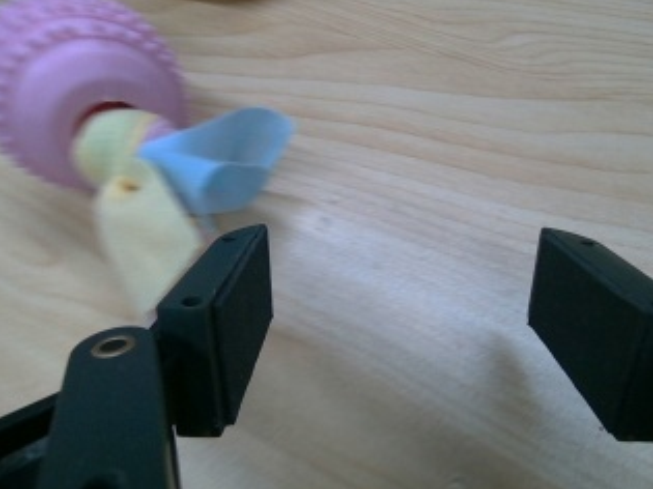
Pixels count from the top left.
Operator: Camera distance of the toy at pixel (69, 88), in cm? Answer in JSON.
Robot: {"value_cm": 11.9}
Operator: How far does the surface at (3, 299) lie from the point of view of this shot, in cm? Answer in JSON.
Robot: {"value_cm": 14.4}
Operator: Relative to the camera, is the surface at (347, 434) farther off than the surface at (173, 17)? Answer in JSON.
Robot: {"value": false}
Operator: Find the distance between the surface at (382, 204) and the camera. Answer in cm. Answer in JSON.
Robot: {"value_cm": 14.1}
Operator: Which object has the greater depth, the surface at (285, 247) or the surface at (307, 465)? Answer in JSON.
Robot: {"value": "surface at (285, 247)"}
